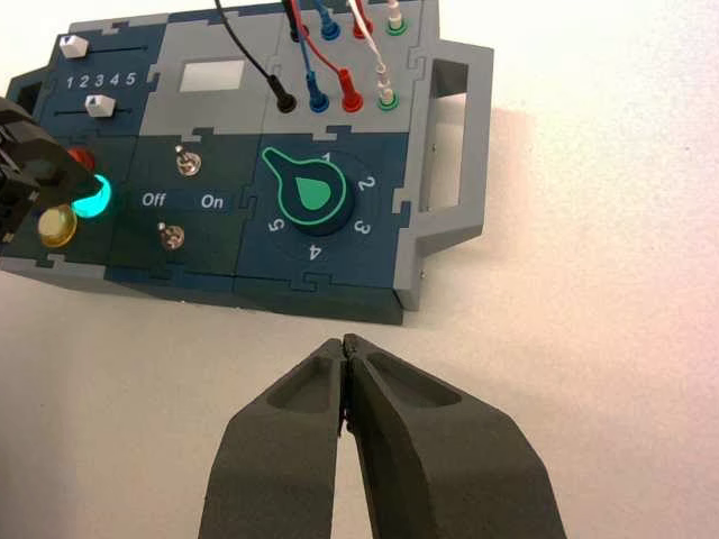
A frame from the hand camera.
I want to know how far the spot at pixel (83, 89) is from the lit green button @ (92, 200). (Unit: centimeters) No need to be exact.
Answer: 11 cm.
quick check: the lit green button @ (92, 200) or the green teardrop knob @ (312, 198) closer to cam?
Answer: The green teardrop knob.
What depth does the camera see the spot at pixel (83, 89) at (centimeters)? No need to be exact.
Answer: 36 cm.
What's the depth of the spot at pixel (539, 481) in this frame (centimeters)? No need to be exact.
Answer: 7 cm.
Estimate, in the real 3D scene, the distance from the spot at pixel (457, 274) to the green teardrop knob @ (312, 198). (Unit: centimeters) No need to be exact.
Answer: 13 cm.
Estimate depth: the spot at pixel (457, 274). (Unit: centimeters) No need to be exact.
Answer: 35 cm.
What's the distance from my viewpoint to the spot at pixel (649, 104) (centimeters)? No need to be exact.
Answer: 36 cm.
